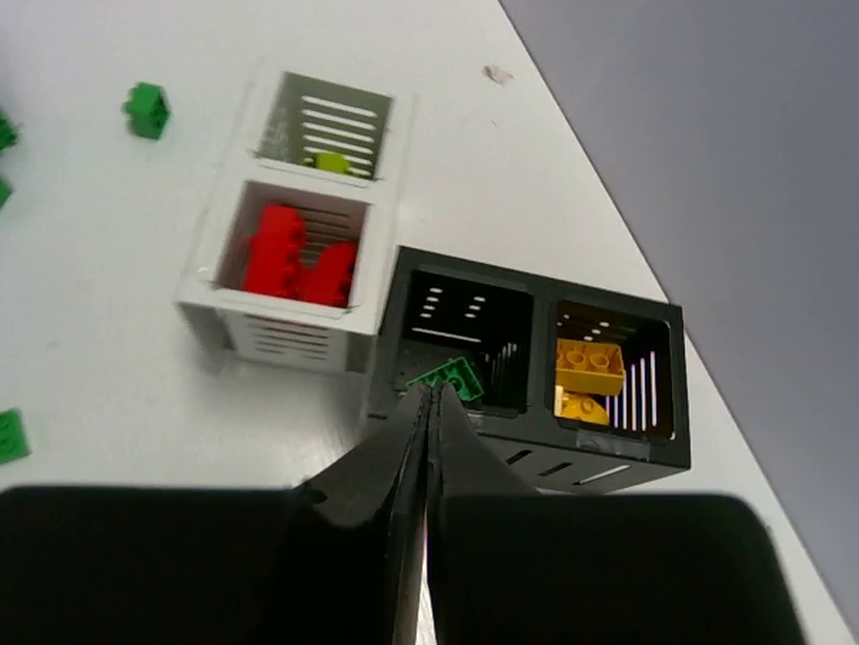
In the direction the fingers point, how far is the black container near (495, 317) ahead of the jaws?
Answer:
6.5 in
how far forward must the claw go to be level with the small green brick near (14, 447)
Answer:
3.3 in
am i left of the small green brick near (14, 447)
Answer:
no
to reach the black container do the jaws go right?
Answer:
yes
